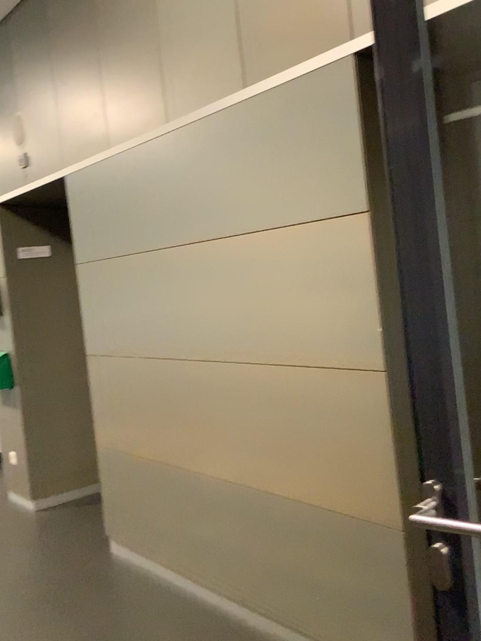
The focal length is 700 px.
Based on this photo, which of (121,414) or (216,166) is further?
(121,414)

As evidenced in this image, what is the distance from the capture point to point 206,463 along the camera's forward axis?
9.89 ft

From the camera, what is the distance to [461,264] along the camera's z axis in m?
2.33

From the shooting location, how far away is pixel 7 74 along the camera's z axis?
424 centimetres

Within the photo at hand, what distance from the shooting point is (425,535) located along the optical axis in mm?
1091

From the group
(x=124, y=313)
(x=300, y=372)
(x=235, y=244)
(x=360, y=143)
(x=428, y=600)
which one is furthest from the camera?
(x=124, y=313)

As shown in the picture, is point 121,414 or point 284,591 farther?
point 121,414

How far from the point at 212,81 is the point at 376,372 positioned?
4.23ft

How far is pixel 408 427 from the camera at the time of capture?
2076 millimetres

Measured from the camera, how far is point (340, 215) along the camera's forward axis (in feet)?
7.27

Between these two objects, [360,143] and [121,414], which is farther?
[121,414]

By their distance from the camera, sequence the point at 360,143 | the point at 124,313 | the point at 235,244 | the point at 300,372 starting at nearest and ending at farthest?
the point at 360,143, the point at 300,372, the point at 235,244, the point at 124,313

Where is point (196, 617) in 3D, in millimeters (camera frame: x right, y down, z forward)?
(-184, 1252, 3024)

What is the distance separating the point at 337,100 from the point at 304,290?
64 cm

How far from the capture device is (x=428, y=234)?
1072 mm

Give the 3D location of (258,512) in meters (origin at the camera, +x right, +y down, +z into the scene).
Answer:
(0.07, 0.75, 2.76)

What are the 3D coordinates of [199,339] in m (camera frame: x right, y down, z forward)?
(-0.17, 0.08, 2.93)

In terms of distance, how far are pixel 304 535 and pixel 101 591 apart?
1325 mm

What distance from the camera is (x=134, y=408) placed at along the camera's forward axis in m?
3.46

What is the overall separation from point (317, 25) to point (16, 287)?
10.5 feet

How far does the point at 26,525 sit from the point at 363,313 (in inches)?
123

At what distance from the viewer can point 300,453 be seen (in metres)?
2.51

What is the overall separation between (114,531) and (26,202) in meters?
2.29
